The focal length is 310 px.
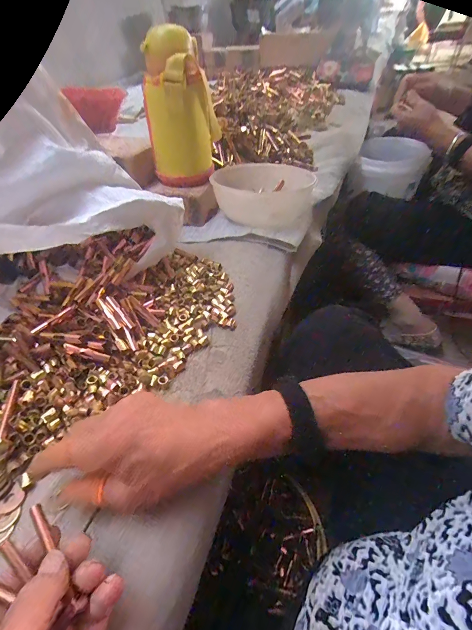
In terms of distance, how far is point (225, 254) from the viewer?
433mm

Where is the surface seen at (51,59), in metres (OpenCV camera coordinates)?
(-0.524, -0.723, 0.884)

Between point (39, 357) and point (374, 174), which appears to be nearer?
point (39, 357)

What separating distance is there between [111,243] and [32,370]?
0.209 m

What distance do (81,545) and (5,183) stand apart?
361 mm

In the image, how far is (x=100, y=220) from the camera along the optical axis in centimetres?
33.2

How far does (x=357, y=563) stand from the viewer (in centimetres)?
25.4

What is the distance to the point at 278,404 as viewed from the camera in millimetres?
255

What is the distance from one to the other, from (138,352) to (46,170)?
9.33 inches

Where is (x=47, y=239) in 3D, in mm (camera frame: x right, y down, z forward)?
(-184, -74, 303)

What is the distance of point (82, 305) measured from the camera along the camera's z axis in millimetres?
345

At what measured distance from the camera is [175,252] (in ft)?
1.479

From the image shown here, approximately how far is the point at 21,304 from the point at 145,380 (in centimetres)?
20.2

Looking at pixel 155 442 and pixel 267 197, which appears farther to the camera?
pixel 267 197

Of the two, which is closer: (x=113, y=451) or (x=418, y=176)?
(x=113, y=451)

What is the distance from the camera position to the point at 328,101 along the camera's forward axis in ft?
2.745

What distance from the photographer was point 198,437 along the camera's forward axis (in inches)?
8.94

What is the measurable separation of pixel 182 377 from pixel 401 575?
9.41 inches

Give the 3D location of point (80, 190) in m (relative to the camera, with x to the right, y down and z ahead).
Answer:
(-0.188, -0.151, 0.376)

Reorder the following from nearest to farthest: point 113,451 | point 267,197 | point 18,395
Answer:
point 113,451 → point 18,395 → point 267,197

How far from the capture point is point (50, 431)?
271 mm

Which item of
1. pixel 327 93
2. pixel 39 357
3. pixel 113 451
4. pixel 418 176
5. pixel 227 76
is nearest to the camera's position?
pixel 113 451

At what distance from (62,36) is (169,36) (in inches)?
30.02
